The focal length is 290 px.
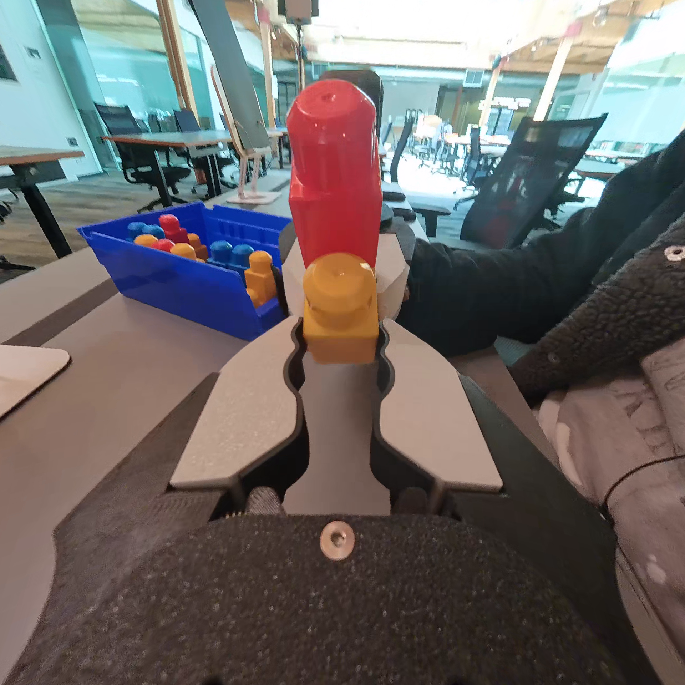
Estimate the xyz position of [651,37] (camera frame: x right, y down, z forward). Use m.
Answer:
(4.441, -4.369, 4.123)

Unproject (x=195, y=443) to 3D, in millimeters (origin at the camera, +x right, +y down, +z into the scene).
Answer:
(-35, 24, 69)

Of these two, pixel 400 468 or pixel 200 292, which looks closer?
pixel 400 468

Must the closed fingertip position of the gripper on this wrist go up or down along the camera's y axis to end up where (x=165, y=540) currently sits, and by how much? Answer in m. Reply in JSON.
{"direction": "down", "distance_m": 0.045}

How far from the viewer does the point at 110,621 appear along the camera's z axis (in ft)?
0.131

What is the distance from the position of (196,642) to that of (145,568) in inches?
0.56

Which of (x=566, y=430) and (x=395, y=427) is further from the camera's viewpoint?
(x=566, y=430)

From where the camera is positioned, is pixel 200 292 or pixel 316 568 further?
pixel 200 292

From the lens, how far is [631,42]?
4.376 meters

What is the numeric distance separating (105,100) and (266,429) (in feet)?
23.190

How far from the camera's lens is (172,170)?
9.796ft

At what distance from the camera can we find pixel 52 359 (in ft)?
1.049

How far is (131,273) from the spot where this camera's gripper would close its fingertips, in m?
0.387

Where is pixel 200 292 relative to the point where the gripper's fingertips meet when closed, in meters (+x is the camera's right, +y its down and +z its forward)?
(-0.170, -0.050, 0.202)

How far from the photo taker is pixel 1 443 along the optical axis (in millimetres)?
242

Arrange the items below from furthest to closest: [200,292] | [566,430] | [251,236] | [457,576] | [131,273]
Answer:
1. [251,236]
2. [131,273]
3. [200,292]
4. [566,430]
5. [457,576]

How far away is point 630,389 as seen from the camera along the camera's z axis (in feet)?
0.789

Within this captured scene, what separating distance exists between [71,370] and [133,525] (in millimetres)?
367

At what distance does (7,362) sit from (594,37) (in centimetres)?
787.6

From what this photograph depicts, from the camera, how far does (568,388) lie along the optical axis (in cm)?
29.5

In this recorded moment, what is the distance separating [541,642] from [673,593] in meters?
0.225

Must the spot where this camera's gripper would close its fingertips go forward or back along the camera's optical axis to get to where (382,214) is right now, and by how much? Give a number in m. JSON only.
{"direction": "forward", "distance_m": 0.080}

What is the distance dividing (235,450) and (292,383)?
0.112 ft

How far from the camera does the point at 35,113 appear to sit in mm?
4033

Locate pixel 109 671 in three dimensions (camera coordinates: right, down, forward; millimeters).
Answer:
(-29, 41, 36)

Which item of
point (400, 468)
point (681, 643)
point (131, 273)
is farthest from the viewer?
point (131, 273)

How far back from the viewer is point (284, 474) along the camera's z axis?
7.1cm
